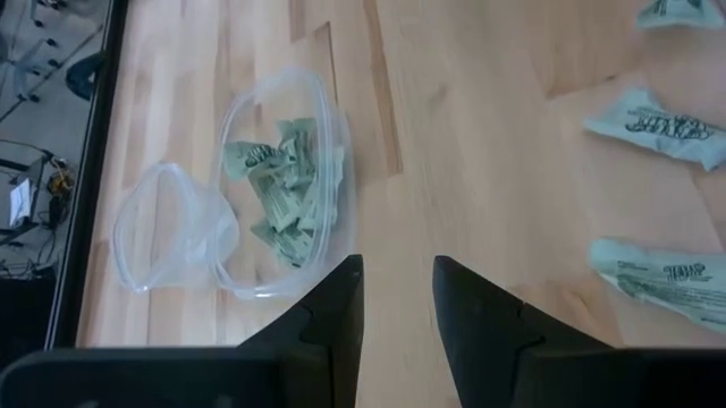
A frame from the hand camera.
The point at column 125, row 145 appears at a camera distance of 44.2 centimetres.
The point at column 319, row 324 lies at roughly 6.5 centimetres from the camera.
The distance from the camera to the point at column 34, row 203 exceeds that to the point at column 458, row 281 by 251.4 centimetres.
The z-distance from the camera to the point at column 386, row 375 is 20.5 centimetres.
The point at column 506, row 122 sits 20.4 centimetres from the camera.
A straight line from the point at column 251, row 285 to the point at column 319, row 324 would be 22.8 centimetres long.
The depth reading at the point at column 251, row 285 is 27.6 centimetres.
